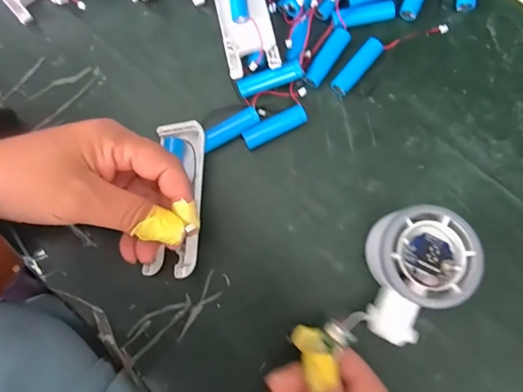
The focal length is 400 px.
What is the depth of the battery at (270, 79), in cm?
30.5
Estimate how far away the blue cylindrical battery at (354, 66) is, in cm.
31.4
